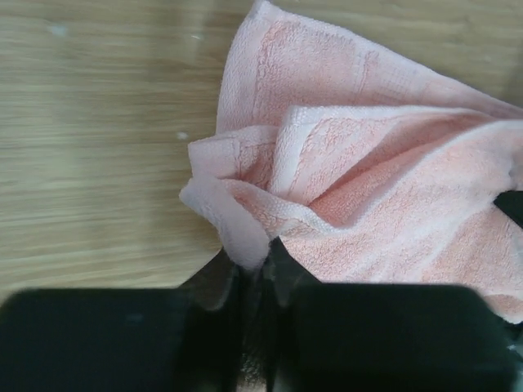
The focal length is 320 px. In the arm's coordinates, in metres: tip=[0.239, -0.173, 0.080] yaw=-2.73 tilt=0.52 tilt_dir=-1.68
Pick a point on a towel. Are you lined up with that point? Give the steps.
Towel: at (384, 205)
Spot straight below the gripper: (227, 183)
Error right in the image ≈ 0.099 m
Error up in the image ≈ -0.014 m
Image right, in the arm's axes = (cos(yaw), sin(yaw)) = (cos(-2.73), sin(-2.73)) = (-0.916, -0.400)
Image up, in the arm's axes = (-sin(yaw), cos(yaw)) = (0.400, -0.916)
Move = error right · image right + error up · image up = 0.099 · (-0.916, -0.400) + (-0.014) · (0.400, -0.916) = (-0.096, -0.027) m
Goal = tip + move = (0.239, -0.173) + (-0.096, -0.027) = (0.143, -0.200) m
Distance to move = √((-0.096)² + (-0.027)²) = 0.100 m
Lined up (within 0.02 m)? 0.100 ≥ 0.02, so no
